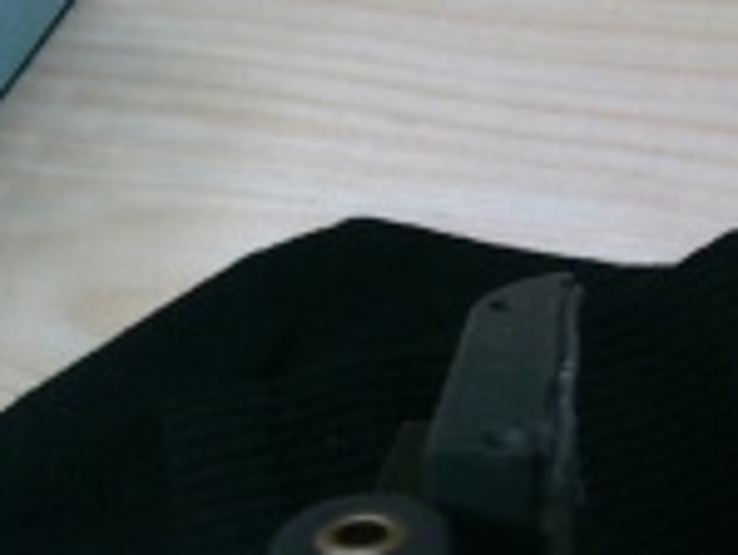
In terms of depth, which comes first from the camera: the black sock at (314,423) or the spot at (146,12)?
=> The black sock at (314,423)
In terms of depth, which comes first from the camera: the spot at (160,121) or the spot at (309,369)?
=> The spot at (309,369)
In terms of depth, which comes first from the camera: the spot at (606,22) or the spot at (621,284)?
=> The spot at (621,284)
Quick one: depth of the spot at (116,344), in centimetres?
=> 21.1 cm
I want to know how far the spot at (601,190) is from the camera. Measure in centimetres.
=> 20.1 cm
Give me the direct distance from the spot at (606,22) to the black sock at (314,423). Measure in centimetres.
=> 10.5 cm
